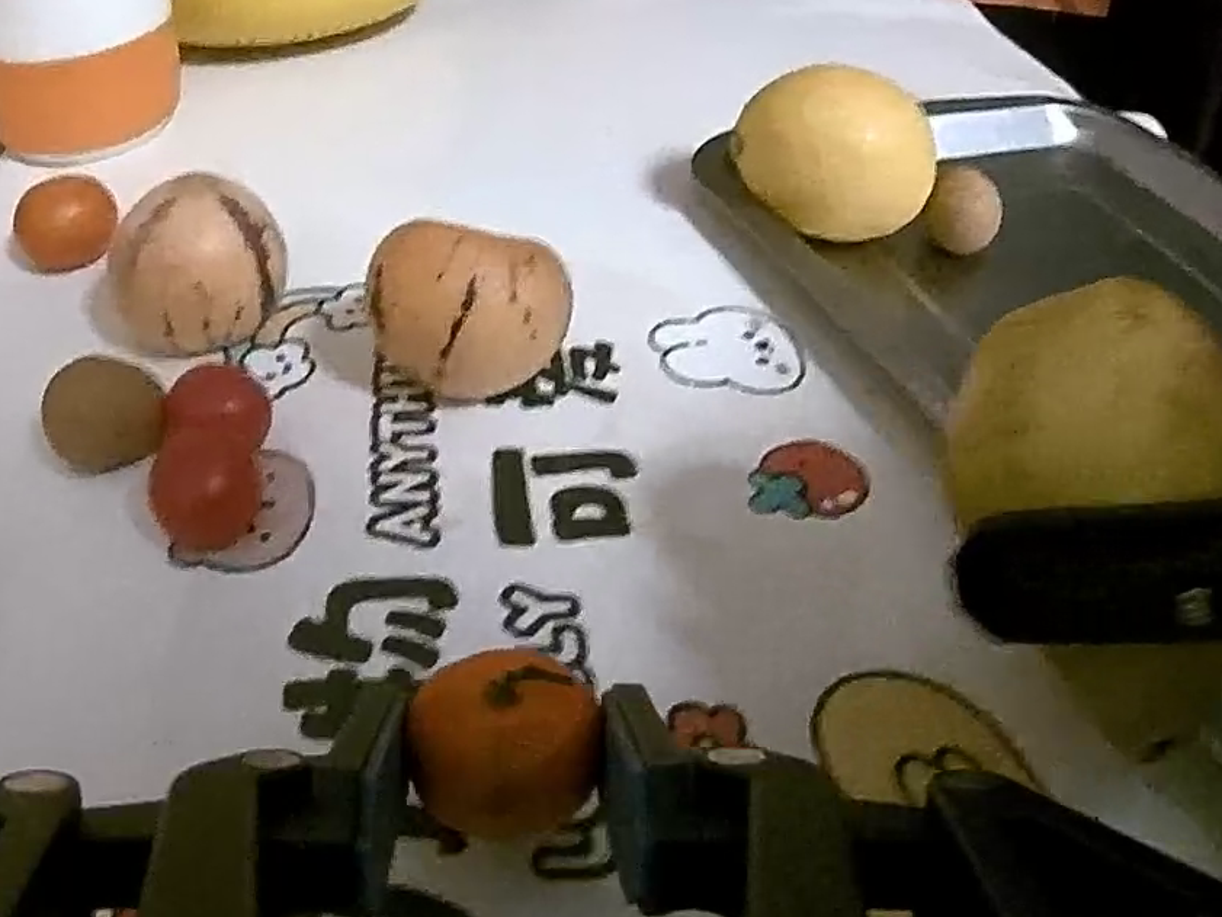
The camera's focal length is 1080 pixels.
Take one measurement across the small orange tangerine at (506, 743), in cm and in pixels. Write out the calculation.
Actual size ≈ 2.7 cm
Endpoints: (495, 650), (518, 839)
Size in pixels = sqrt((518 - 495)^2 + (839 - 650)^2) = 190 px
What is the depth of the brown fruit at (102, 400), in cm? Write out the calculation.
Actual size ≈ 2.7 cm
Endpoints: (102, 355), (102, 474)
Size in pixels = 474 - 355 = 119 px
Distance = focal length * actual size / size in pixels = 1080 * 2.7 / 119 = 24.5 cm
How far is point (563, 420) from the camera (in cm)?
25.6
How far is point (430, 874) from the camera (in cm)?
16.4
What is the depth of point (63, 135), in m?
0.368
